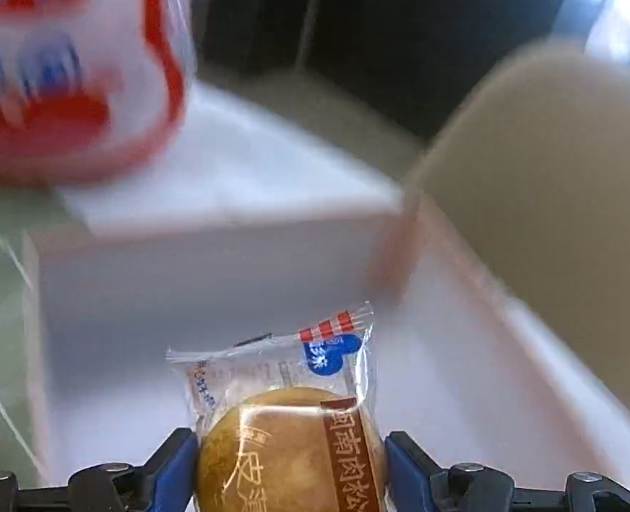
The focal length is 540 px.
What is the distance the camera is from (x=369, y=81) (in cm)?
224.0

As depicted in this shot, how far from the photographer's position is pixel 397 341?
29.3cm

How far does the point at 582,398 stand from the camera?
0.29 metres

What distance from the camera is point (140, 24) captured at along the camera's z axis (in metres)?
0.29

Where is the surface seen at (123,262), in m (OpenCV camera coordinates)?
(-0.081, 0.002, 0.219)

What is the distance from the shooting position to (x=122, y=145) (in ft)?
1.06

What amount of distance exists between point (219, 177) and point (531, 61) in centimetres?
43.7

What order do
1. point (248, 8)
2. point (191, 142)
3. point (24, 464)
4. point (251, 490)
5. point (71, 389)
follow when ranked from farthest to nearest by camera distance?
point (248, 8) > point (191, 142) > point (71, 389) > point (24, 464) > point (251, 490)

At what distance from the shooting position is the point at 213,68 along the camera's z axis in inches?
90.57

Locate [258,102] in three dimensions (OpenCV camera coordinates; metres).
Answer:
(-0.227, -0.636, 2.162)

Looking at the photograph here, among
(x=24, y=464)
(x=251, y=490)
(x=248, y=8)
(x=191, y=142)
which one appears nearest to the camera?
(x=251, y=490)

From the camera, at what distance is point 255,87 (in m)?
2.26

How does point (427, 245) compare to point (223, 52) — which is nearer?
point (427, 245)

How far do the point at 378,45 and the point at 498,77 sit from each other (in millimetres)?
1636

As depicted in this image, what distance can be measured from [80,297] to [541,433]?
0.21 meters

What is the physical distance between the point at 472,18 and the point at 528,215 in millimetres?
1474

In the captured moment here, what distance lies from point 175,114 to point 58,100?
0.08m

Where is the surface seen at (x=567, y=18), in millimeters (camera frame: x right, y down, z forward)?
(872, -838, 1599)

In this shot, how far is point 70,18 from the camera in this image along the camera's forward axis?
0.27 meters

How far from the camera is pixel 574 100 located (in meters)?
0.56

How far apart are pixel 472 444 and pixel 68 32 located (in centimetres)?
31.2

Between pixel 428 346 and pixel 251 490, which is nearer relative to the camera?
pixel 251 490
